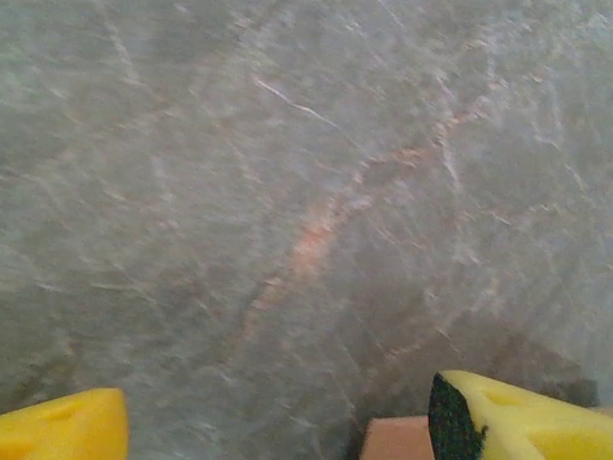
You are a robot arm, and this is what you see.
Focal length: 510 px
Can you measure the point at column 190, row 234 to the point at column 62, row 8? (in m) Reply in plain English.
Straight line: 0.053 metres.
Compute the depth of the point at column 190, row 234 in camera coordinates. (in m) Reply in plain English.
I'd say 0.114 metres.
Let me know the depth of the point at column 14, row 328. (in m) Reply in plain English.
Roughly 0.094 metres from the viewpoint.
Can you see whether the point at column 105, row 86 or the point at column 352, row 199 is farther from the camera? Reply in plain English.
Looks like the point at column 352, row 199.
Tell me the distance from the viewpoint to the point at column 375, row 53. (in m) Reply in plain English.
Close to 0.146 metres.
